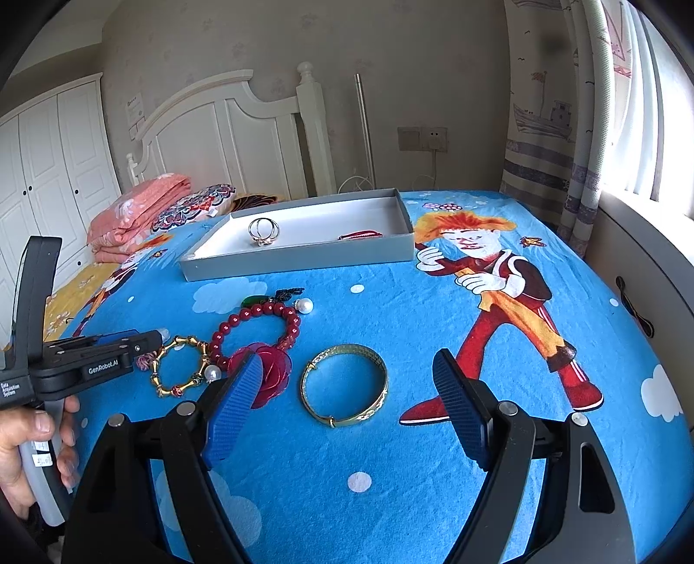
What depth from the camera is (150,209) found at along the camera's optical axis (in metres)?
0.957

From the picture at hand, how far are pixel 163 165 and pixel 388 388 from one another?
1705 mm

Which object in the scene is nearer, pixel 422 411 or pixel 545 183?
pixel 422 411

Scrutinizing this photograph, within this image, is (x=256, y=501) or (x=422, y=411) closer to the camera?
(x=256, y=501)

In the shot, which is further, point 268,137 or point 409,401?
point 268,137

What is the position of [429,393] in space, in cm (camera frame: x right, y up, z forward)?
(5.0, -6.6, 15.2)

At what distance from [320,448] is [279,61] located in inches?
46.56

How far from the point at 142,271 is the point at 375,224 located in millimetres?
404

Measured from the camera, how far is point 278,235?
355mm

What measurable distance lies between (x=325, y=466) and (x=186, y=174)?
1.520 metres

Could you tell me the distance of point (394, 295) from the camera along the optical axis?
0.234m

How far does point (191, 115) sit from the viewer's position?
0.941 meters

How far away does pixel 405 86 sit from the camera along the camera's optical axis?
708 mm

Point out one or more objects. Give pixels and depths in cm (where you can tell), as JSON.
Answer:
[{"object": "gold bangle", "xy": [347, 419]}, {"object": "patterned pillow", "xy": [195, 206], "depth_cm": 77.5}]

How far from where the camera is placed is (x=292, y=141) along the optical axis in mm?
911

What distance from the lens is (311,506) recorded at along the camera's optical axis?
10.3cm

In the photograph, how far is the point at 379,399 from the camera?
14.8 centimetres

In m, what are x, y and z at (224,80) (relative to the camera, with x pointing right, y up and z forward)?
(-0.524, 0.869, 0.783)
